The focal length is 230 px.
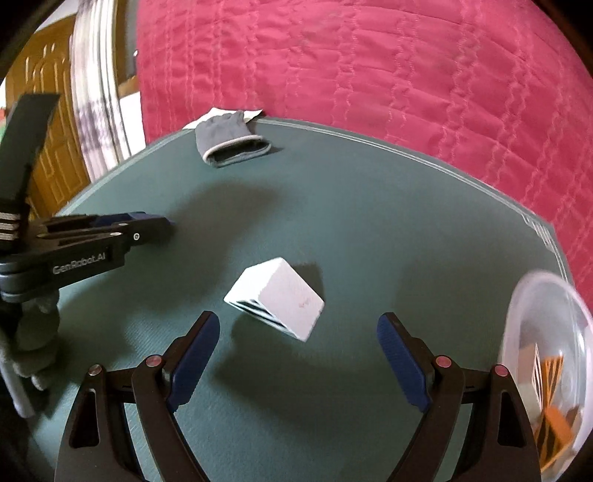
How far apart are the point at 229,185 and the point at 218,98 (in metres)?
0.359

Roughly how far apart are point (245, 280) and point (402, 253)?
121 millimetres

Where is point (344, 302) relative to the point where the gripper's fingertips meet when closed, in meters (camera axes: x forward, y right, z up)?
(0.011, 0.029, 0.004)

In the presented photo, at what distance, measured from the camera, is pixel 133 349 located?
109mm

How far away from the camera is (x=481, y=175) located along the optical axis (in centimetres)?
28.2

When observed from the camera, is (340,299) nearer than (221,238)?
Yes

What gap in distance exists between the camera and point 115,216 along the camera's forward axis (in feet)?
0.472

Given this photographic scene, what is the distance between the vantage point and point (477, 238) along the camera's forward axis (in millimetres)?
184

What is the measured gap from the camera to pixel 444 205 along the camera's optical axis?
21.9cm

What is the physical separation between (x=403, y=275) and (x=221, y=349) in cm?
13.3

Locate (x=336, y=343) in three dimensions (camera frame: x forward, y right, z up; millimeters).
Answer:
(122, 22, -53)

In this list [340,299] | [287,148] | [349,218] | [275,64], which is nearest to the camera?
[340,299]

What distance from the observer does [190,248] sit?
16.8cm

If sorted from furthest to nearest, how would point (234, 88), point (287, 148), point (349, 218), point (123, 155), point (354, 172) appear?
point (123, 155)
point (234, 88)
point (287, 148)
point (354, 172)
point (349, 218)

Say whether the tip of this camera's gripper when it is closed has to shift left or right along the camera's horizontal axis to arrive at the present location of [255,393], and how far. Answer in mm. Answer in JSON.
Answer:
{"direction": "left", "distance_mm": 23}

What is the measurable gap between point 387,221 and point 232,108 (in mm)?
435

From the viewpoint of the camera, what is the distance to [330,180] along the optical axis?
0.773 ft

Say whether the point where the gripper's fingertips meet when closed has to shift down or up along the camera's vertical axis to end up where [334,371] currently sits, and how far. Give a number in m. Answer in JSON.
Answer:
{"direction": "down", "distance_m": 0.029}

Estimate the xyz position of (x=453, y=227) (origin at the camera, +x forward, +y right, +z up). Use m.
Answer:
(0.194, 0.160, 0.024)

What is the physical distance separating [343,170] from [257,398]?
0.791 feet

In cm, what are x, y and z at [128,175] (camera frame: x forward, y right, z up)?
(26.1, -25.6, 11.3)

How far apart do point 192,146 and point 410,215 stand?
1.074ft

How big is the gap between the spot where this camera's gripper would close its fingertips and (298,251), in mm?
53

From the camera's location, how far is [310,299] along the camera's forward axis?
12.9 centimetres

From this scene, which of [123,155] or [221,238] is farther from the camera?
[123,155]

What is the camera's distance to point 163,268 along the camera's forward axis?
0.153 m
